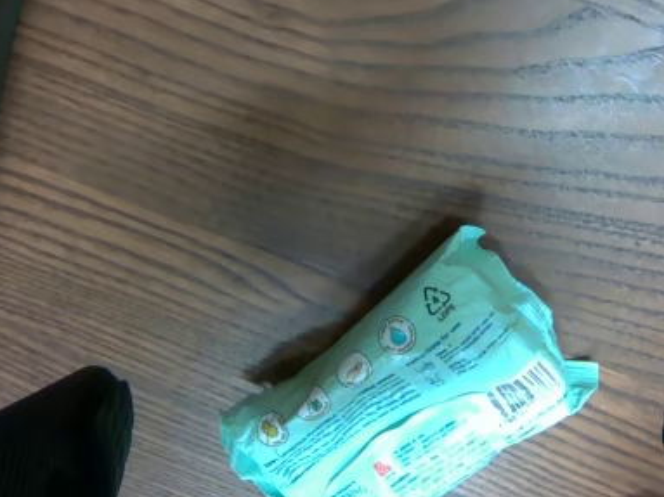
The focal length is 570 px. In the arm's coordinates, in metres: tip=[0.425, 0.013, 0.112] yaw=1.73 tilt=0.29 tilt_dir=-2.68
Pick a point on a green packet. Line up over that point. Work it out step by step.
Green packet: at (444, 380)
Spot straight below the gripper: (418, 236)
Gap right in the image ≈ 0.011 m
Gap up in the image ≈ -0.045 m
Image right, in the arm's axes = (cos(yaw), sin(yaw)) = (cos(1.73), sin(1.73)) = (-0.159, 0.987)
Image up, in the arm's axes = (-sin(yaw), cos(yaw)) = (-0.987, -0.159)
Move = gap right × image right + gap up × image up = 0.011 × (-0.159, 0.987) + (-0.045) × (-0.987, -0.159) = (0.043, 0.018) m
New position = tip + move = (0.425, 0.013) + (0.043, 0.018) = (0.468, 0.031) m
Length of the move = √(0.043² + 0.018²) = 0.047 m
Lined up before moving (within 0.02 m)? 0.047 ≥ 0.02, so no
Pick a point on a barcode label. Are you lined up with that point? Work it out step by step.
Barcode label: at (533, 392)
Spot straight below the gripper: (418, 236)
Gap right in the image ≈ 0.042 m
Gap up in the image ≈ -0.050 m
Image right, in the arm's axes = (cos(yaw), sin(yaw)) = (cos(1.73), sin(1.73)) = (-0.159, 0.987)
Image up, in the arm's axes = (-sin(yaw), cos(yaw)) = (-0.987, -0.159)
Move = gap right × image right + gap up × image up = 0.042 × (-0.159, 0.987) + (-0.050) × (-0.987, -0.159) = (0.043, 0.049) m
New position = tip + move = (0.425, 0.013) + (0.043, 0.049) = (0.468, 0.062) m
Length of the move = √(0.043² + 0.049²) = 0.065 m
Lined up (within 0.02 m)? 0.065 ≥ 0.02, so no
